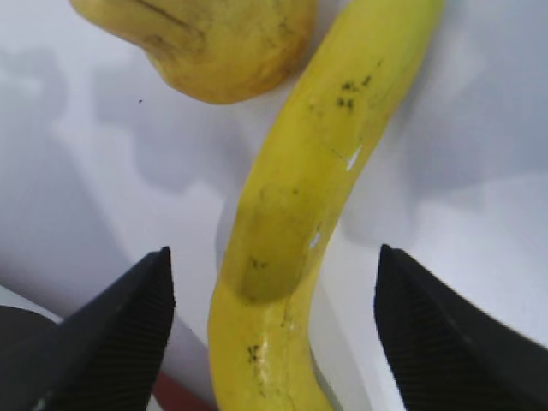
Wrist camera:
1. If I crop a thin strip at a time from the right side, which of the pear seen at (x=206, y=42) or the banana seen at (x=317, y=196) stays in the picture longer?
the pear
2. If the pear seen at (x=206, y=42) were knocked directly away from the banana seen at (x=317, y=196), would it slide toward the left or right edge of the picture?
left
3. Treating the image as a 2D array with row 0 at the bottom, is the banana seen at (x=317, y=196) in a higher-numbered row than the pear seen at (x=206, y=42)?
no
